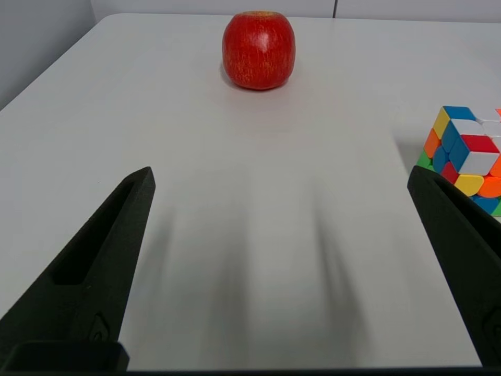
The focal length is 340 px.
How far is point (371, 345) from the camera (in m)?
0.17
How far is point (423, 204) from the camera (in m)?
0.11
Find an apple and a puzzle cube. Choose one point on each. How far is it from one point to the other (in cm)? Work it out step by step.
Apple: at (259, 37), depth ≈ 32.2 cm
Puzzle cube: at (488, 150), depth ≈ 20.1 cm
Gap across the image ≈ 18.6 cm
Depth gap = 32.2 - 20.1 = 12.1 cm
Total distance = sqrt(gap across the image^2 + depth gap^2) = sqrt(18.6^2 + 12.1^2) = 22.2 cm
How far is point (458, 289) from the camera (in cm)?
9.2
